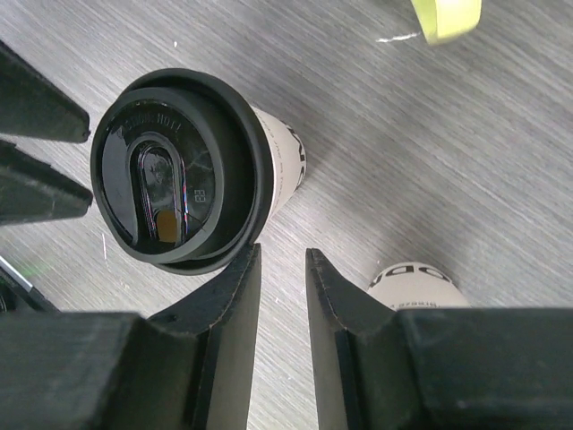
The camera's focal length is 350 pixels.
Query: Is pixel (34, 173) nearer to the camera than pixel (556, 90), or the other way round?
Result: pixel (34, 173)
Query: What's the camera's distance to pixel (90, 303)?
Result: ~13.4 in
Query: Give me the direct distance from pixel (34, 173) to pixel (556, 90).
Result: ~10.1 in
